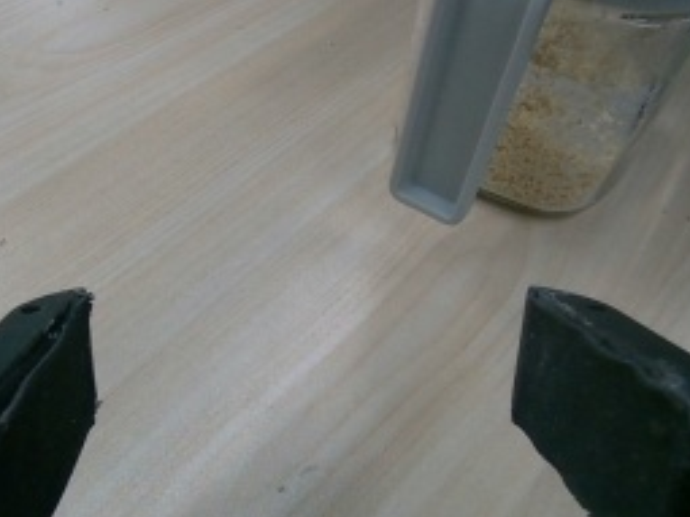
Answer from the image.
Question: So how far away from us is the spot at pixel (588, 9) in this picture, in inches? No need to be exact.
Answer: Somewhere near 6 in.

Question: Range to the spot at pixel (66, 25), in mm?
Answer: It's roughly 252 mm from the lens.

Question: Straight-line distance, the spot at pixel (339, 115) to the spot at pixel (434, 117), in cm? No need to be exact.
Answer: Approximately 8 cm.

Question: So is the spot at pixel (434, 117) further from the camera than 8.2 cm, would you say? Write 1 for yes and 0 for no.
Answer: 1

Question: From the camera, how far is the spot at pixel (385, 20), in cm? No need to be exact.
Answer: The camera is 27 cm from the spot at pixel (385, 20).

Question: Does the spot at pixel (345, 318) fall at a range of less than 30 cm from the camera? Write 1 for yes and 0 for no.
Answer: 1

